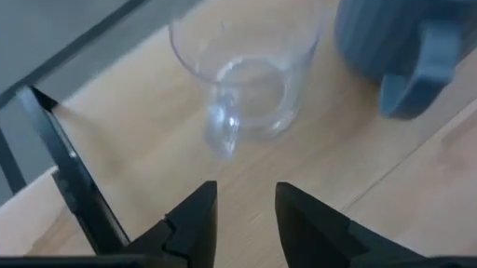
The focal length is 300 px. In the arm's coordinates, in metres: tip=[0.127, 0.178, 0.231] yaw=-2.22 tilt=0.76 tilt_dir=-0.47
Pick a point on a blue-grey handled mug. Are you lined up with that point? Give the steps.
Blue-grey handled mug: at (413, 27)
Spot straight below the gripper: (260, 225)
Offset right in the picture ≈ 0.081 m
Offset up in the picture ≈ 0.079 m
Picture right, in the arm's axes = (cos(yaw), sin(yaw)) = (cos(-2.22), sin(-2.22)) = (-0.605, -0.797)
Picture up, in the arm's axes = (-sin(yaw), cos(yaw)) = (0.797, -0.605)
Move = offset right * picture right + offset up * picture up = 0.081 * (-0.605, -0.797) + 0.079 * (0.797, -0.605) = (0.014, -0.112) m
Goal = tip + move = (0.127, 0.178) + (0.014, -0.112) = (0.141, 0.066) m
Distance to move = sqrt(0.014^2 + (-0.112)^2) = 0.113 m
Lined up (within 0.02 m)? 0.113 >= 0.02, so no
